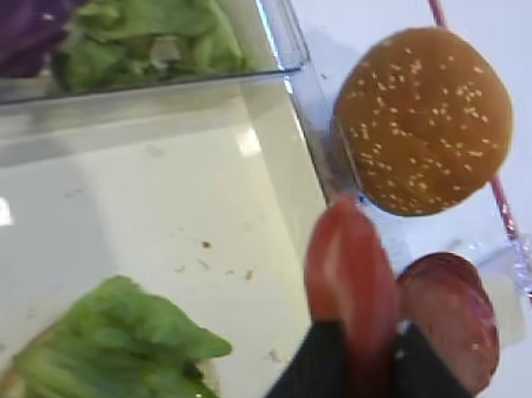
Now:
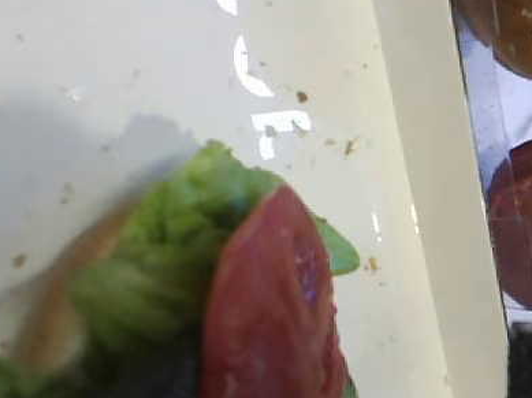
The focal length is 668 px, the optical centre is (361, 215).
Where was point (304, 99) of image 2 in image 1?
[208, 246]
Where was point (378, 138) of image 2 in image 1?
[278, 267]
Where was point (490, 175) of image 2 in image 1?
hidden
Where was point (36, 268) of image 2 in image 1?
[13, 353]
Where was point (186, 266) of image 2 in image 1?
[84, 343]
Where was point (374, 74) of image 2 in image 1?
[272, 224]
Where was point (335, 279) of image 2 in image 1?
[239, 365]
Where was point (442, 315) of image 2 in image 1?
hidden
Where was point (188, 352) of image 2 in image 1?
on the gripper
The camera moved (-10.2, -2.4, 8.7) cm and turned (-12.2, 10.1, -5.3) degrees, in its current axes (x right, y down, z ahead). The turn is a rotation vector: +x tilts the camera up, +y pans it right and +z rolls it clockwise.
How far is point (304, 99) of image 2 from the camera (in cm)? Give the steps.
Match in image 1: (208, 246)
Lens distortion: small
Corrected for the turn = (208, 246) rotated by (12.2, -10.1, 5.3) degrees = (78, 79)
Parallax in x = 78 − 304 = -226 px
Pixels from centre = 78 − 361 = -283 px
Depth = (focal length × move right − pixels from centre × move ahead) / parallax = (668 × (-10.2) − (-283) × 8.7) / (-226) = (-6813.6 − (-2462.1)) / (-226) = -4351.5 / (-226) = 19.3 cm
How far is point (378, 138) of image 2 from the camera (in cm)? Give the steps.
Match in image 1: (278, 267)
Lens distortion: small
Corrected for the turn = (278, 267) rotated by (12.2, -10.1, 5.3) degrees = (155, 109)
Parallax in x = 155 − 378 = -223 px
Pixels from centre = 155 − 361 = -206 px
Depth = (focal length × move right − pixels from centre × move ahead) / parallax = (668 × (-10.2) − (-206) × 8.7) / (-223) = (-6813.6 − (-1792.2)) / (-223) = -5021.4 / (-223) = 22.5 cm
